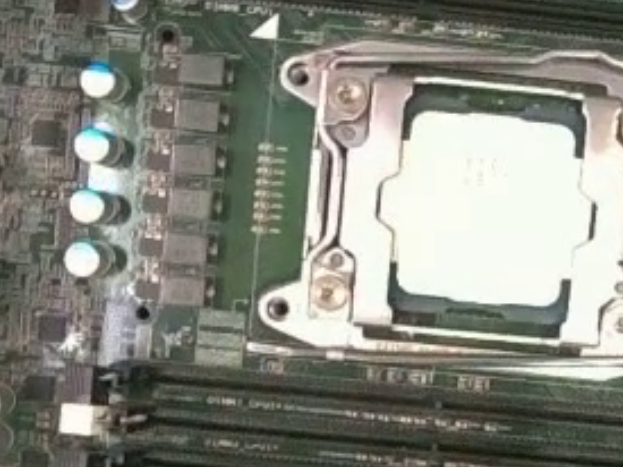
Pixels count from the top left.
how far is point (x=186, y=39) from the processor socket at (x=481, y=211) in real life
I need it in inches.
Answer: It comes to 3.2 in.
How far would I have to move to get from point (x=470, y=307) to point (x=189, y=26) in a straight line, in inches?
Answer: The distance is about 3.7 in.
i need the depth for the processor socket at (x=481, y=211)
I need it in inches.
Answer: Maybe 8.1 in.
Looking at this photo, what's the depth of point (x=84, y=350), in inches?
Answer: Point (x=84, y=350) sits about 8.9 in away.
I'd like the distance from the camera to point (x=263, y=273). I need it in inches.
Answer: Estimated at 8.6 in.
What is the direct line distance between point (x=263, y=273) and point (x=243, y=266), in inches?
Answer: It's about 0.2 in.
